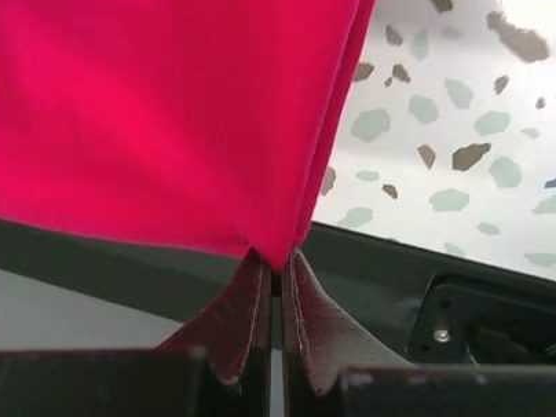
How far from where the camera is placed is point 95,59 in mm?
208

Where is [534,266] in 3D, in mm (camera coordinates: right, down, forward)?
(139, 31, 291)

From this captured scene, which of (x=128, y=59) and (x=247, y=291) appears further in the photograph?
(x=128, y=59)

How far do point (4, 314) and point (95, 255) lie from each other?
13.1 cm

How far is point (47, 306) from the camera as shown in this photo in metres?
0.413

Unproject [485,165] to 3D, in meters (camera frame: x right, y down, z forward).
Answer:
(0.102, -0.021, 0.264)

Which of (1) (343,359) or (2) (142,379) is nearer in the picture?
(2) (142,379)

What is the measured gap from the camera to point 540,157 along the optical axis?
0.254 meters

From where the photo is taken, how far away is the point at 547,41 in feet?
0.733

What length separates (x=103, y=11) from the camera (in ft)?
0.687

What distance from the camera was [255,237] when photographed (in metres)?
0.155

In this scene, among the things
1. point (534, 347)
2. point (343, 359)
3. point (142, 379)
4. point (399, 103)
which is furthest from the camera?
point (534, 347)

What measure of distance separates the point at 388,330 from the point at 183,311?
0.458ft

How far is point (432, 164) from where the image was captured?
0.270m

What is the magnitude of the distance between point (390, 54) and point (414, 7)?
2.3 centimetres

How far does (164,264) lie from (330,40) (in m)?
0.208

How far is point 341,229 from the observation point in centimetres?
30.8

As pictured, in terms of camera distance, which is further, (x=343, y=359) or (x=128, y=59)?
(x=128, y=59)

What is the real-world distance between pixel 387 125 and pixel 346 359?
20.3cm

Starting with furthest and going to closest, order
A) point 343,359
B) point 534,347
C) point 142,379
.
point 534,347 > point 343,359 > point 142,379

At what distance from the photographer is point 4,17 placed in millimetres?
212

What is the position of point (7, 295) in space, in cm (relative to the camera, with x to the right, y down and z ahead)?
(-20.8, 6.7, 41.7)

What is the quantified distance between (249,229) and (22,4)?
13.7cm
